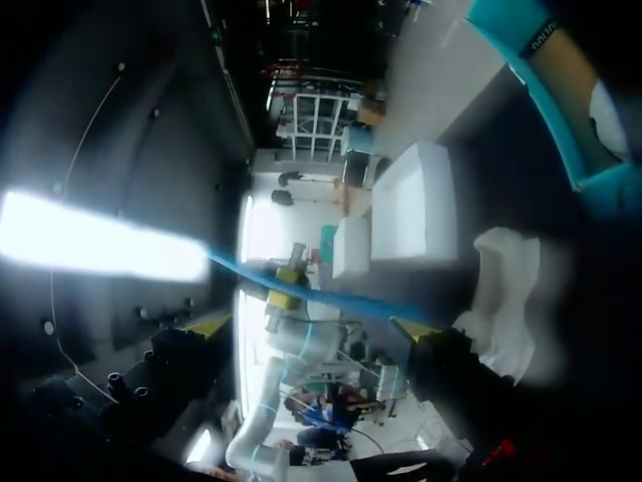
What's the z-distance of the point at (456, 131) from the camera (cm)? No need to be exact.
roughly 39 centimetres

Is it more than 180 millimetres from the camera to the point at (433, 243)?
yes

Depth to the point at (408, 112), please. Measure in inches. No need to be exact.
roughly 77 inches

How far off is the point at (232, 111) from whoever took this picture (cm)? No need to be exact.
roughly 349 centimetres

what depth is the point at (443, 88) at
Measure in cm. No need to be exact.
roughly 123 centimetres

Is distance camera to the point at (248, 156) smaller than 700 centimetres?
yes

